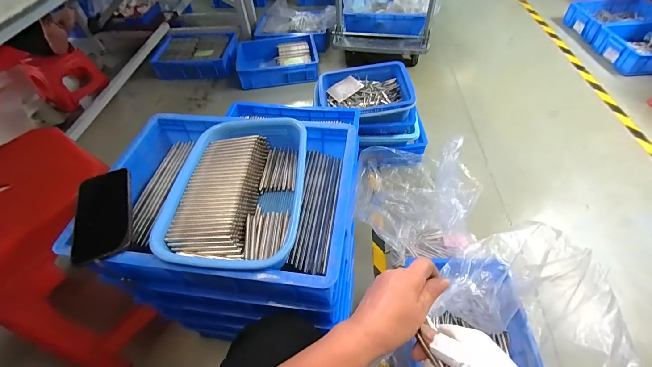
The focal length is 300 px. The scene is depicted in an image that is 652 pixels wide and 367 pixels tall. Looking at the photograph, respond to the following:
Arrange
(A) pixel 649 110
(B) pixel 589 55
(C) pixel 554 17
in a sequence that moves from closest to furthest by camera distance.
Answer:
(A) pixel 649 110 < (B) pixel 589 55 < (C) pixel 554 17

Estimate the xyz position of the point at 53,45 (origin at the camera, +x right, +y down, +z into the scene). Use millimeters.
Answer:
(-1278, -646, 1414)

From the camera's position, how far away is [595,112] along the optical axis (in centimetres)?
124.7

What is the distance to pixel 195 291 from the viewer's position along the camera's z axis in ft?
1.594

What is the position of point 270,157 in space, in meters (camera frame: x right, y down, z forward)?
(-0.105, -0.049, 0.574)

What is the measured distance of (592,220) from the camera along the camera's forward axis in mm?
966

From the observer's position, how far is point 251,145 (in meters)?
0.546

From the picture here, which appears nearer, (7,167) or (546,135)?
(7,167)

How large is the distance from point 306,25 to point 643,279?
1.744m

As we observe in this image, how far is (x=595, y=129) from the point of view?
119.4 cm

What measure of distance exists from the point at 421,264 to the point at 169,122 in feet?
1.770

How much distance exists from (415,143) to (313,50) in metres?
0.795

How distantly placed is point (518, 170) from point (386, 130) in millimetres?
535

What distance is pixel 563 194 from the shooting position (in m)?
1.047

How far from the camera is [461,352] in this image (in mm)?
306

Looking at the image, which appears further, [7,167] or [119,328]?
[119,328]

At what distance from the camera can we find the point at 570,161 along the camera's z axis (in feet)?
3.694

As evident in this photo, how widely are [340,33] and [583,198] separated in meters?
1.205

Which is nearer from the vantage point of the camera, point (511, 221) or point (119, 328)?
point (119, 328)

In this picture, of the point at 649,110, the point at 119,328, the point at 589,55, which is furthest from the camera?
the point at 589,55

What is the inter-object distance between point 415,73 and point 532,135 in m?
0.632

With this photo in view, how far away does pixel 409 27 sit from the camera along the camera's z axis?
4.656ft

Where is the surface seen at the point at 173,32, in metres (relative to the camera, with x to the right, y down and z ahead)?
(-0.860, -0.852, 1.706)
